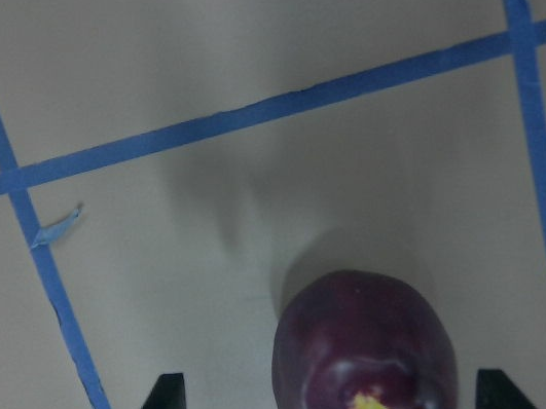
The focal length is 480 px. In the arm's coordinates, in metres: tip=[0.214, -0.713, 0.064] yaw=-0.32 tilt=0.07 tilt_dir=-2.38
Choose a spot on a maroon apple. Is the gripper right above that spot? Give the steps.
Maroon apple: at (364, 370)
Going straight down, the gripper lands at: (326, 365)
Offset right in the picture ≈ 0.014 m
Offset up in the picture ≈ 0.000 m
Picture right, in the arm's axes = (cos(yaw), sin(yaw)) = (cos(-0.32), sin(-0.32)) = (0.949, -0.315)
Picture up, in the arm's axes = (-sin(yaw), cos(yaw)) = (0.315, 0.949)
Move = offset right · picture right + offset up · picture up = 0.014 · (0.949, -0.315) + 0.000 · (0.315, 0.949) = (0.013, -0.004) m
Target = tip + move = (0.214, -0.713) + (0.013, -0.004) = (0.227, -0.717) m
Length of the move = √(0.013² + (-0.004)²) = 0.014 m
Lined up (within 0.02 m)? 0.014 < 0.02, so yes
